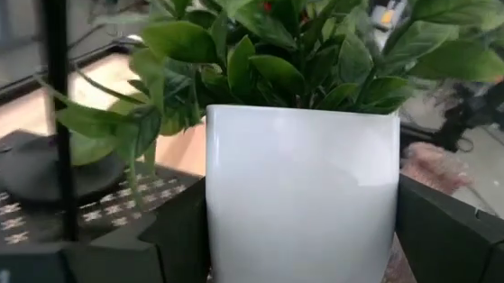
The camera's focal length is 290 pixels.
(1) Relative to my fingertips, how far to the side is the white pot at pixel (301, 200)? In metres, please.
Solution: left 0.004
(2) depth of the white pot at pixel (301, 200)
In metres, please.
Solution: 0.078
